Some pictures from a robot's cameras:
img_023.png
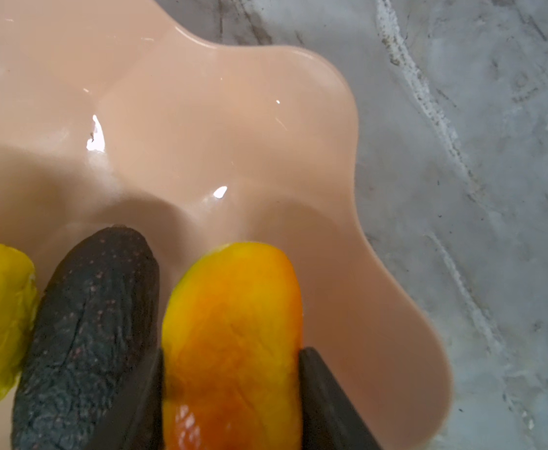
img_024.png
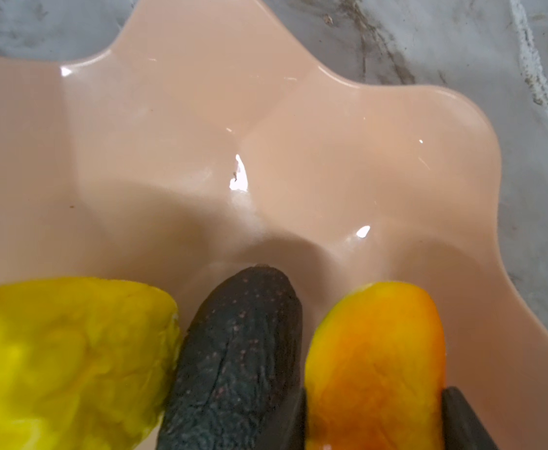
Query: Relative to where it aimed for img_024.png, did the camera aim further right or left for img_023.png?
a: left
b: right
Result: b: right
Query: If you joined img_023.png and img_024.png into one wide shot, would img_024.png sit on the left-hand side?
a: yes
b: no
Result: a: yes
